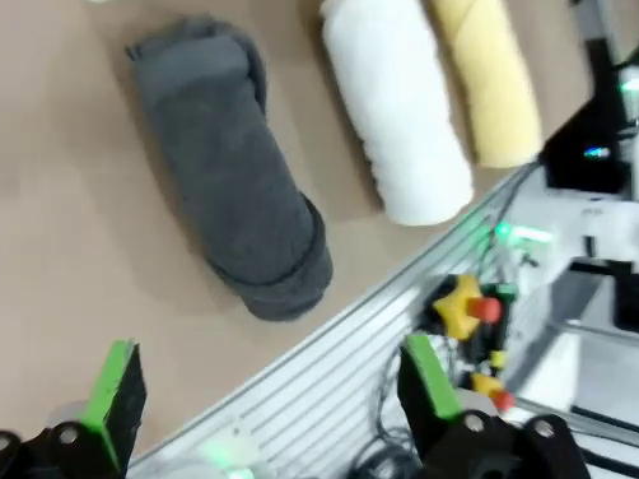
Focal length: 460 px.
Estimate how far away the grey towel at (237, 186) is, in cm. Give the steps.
True size ~ 20.6 cm
Endpoints: (175, 23), (289, 319)
Size in pixels = sqrt((289 - 175)**2 + (319 - 23)**2) = 317 px
Distance = focal length * true size / size in pixels = 460 * 20.6 / 317 = 29.9 cm
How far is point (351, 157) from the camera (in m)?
0.401
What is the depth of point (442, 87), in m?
0.363
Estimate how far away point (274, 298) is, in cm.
28.9
